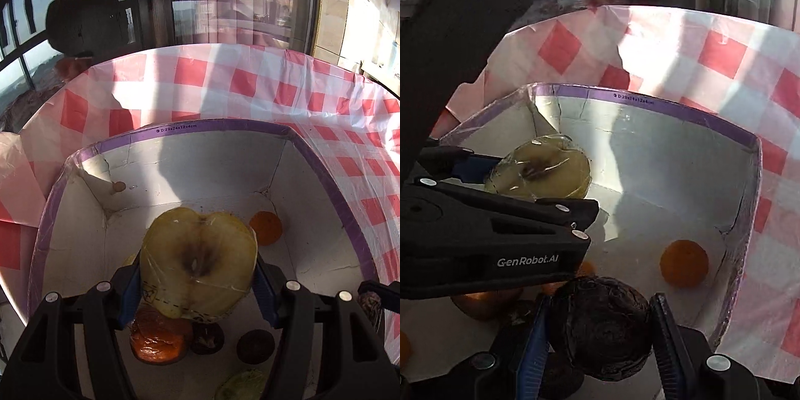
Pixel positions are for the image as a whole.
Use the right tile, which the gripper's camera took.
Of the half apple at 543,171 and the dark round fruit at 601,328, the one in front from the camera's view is the dark round fruit.
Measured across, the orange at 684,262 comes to four centimetres.
